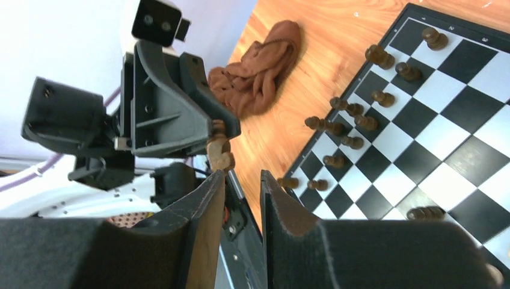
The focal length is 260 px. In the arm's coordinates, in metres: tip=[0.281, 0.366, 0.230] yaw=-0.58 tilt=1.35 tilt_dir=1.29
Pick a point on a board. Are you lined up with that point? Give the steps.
Board: at (430, 161)
Where the gripper would land, going straight down: (398, 200)
Offset right in the picture ≈ 0.037 m
Offset up in the picture ≈ 0.034 m
Picture right, in the arm's axes = (cos(yaw), sin(yaw)) = (cos(-0.58), sin(-0.58)) = (0.836, -0.548)
Picture up, in the arm's axes = (-sin(yaw), cos(yaw)) = (0.548, 0.836)
Move = offset right · picture right + offset up · picture up = 0.037 · (0.836, -0.548) + 0.034 · (0.548, 0.836) = (0.050, 0.008) m
Goal = tip + move = (0.281, 0.366) + (0.050, 0.008) = (0.331, 0.374) m
Length of the move = √(0.050² + 0.008²) = 0.051 m
Lined up (within 0.02 m)? 0.051 ≥ 0.02, so no
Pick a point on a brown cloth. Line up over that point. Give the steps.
Brown cloth: at (245, 83)
Where the gripper would land, going straight down: (398, 200)
Offset right in the picture ≈ -0.220 m
Offset up in the picture ≈ 0.228 m
Picture right, in the arm's axes = (cos(yaw), sin(yaw)) = (cos(-0.58), sin(-0.58)) = (0.836, -0.548)
Picture up, in the arm's axes = (-sin(yaw), cos(yaw)) = (0.548, 0.836)
Move = offset right · picture right + offset up · picture up = -0.220 · (0.836, -0.548) + 0.228 · (0.548, 0.836) = (-0.059, 0.311) m
Goal = tip + move = (0.281, 0.366) + (-0.059, 0.311) = (0.222, 0.677) m
Length of the move = √((-0.059)² + 0.311²) = 0.317 m
Lined up to begin with (within 0.02 m)? 0.317 ≥ 0.02, so no
